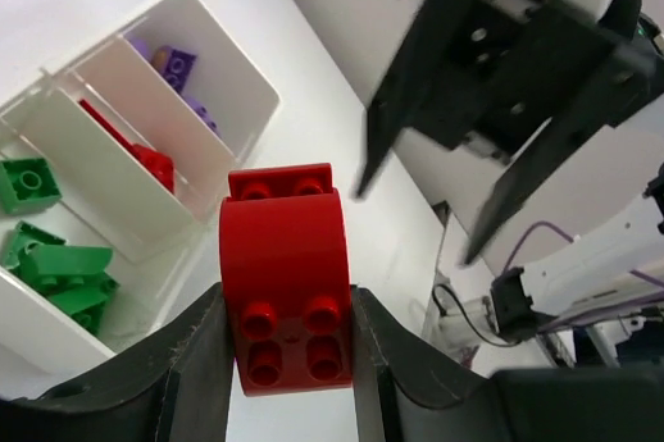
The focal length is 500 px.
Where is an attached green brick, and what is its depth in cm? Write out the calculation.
Location: (26, 188)
Opposite edges: (15, 160), (35, 211)
Apparent size = sqrt((35 - 15)^2 + (211 - 160)^2) = 55 px
True size ≈ 3.7 cm
Distance from the camera = focal length * true size / apparent size = 500 * 3.7 / 55 = 33.6 cm
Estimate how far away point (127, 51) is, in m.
0.393
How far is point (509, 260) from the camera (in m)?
1.003
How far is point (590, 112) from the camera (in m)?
0.242
